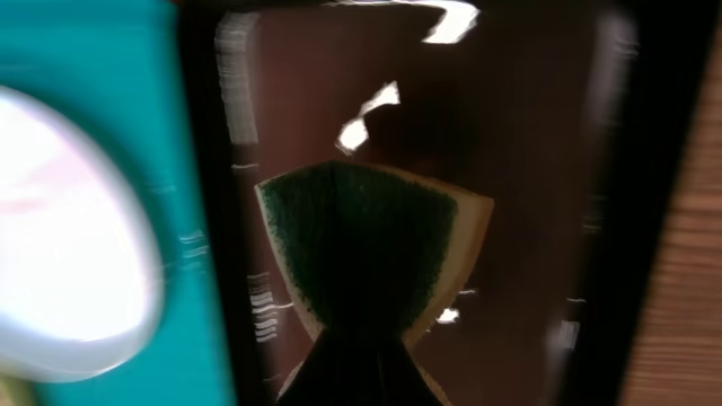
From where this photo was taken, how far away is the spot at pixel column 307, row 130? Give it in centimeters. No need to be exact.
Around 18 centimeters.
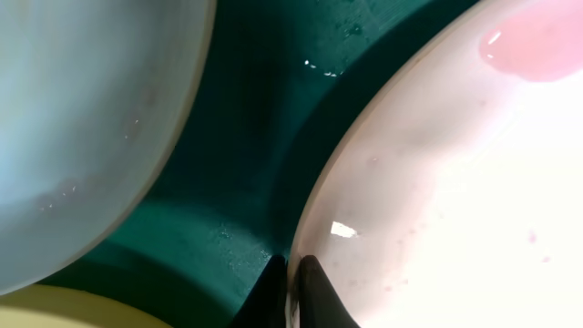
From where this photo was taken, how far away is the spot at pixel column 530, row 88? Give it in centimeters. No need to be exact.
Around 8 centimeters.
